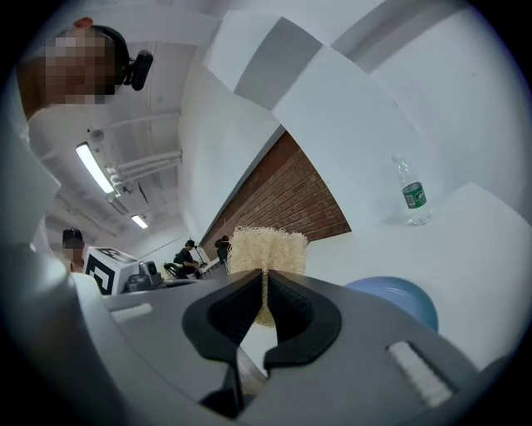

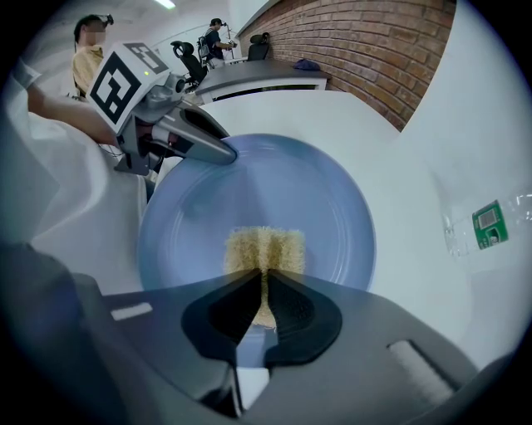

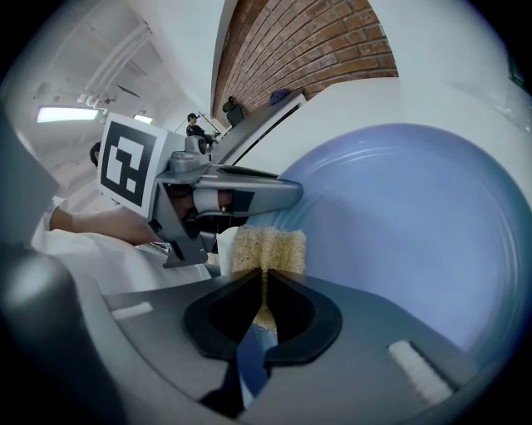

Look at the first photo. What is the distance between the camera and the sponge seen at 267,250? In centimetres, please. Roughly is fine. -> 11
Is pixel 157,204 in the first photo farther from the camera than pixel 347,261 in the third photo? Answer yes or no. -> yes
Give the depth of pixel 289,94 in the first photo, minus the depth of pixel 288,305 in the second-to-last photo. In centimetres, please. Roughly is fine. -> 37
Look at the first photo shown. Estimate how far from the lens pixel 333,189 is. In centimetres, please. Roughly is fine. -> 52
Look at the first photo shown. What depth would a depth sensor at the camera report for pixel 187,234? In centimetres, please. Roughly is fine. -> 451
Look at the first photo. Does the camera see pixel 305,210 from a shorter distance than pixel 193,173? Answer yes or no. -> yes
